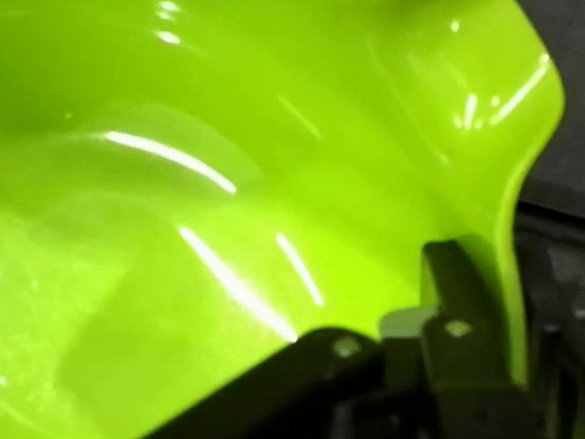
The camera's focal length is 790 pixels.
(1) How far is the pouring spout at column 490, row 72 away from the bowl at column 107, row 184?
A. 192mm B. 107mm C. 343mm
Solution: B.
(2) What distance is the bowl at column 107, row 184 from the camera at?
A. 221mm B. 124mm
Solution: A.
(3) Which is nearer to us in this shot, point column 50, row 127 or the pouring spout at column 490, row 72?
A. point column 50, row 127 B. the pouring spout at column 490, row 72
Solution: B.
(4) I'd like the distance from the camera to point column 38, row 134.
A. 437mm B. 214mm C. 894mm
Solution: B.
